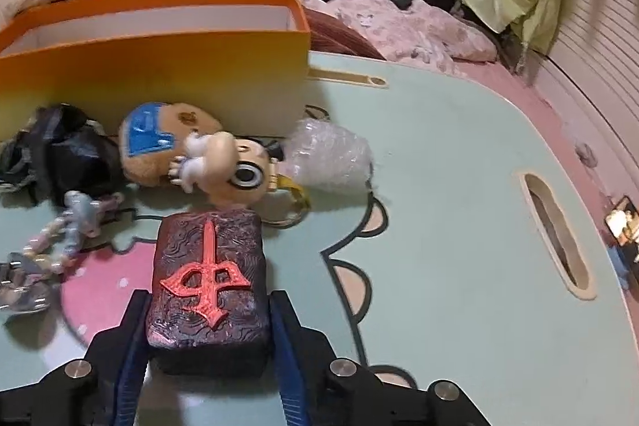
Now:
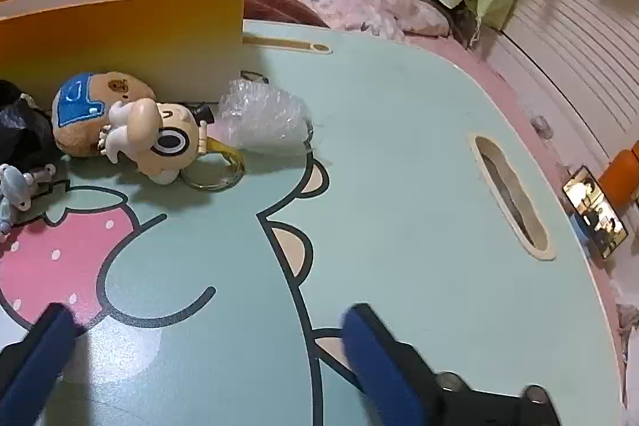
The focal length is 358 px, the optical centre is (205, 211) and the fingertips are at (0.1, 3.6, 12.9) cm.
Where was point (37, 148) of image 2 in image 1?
[107, 177]
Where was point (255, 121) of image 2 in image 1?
[322, 161]
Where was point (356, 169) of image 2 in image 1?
[414, 209]
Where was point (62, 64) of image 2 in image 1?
[126, 91]
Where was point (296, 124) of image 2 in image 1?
[359, 165]
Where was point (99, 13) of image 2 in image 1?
[165, 44]
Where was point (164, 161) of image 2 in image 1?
[238, 194]
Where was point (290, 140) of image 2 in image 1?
[354, 179]
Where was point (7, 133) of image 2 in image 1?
[77, 161]
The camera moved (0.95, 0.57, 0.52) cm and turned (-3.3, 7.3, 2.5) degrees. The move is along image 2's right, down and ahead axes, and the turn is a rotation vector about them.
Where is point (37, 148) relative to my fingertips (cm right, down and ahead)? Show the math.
Same point in image 1: (107, 177)
Lens distortion: too large to triangulate
Depth by eye ≈ 14.0 cm
Right of the camera ≈ -7.2 cm
Down from the camera ≈ -2.7 cm
Offset = (right, down, depth) - fingertips = (-7.2, -2.7, 14.0) - (0.1, 3.6, 12.9) = (-7.3, -6.3, 1.1) cm
Between the fingers? no
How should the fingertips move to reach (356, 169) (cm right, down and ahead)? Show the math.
Same point in image 1: (414, 209)
Lens distortion: too large to triangulate
Depth by eye ≈ 16.6 cm
Right of the camera ≈ 7.5 cm
Down from the camera ≈ -2.1 cm
Offset = (right, down, depth) - fingertips = (7.5, -2.1, 16.6) - (0.1, 3.6, 12.9) = (7.4, -5.7, 3.7) cm
Between the fingers? no
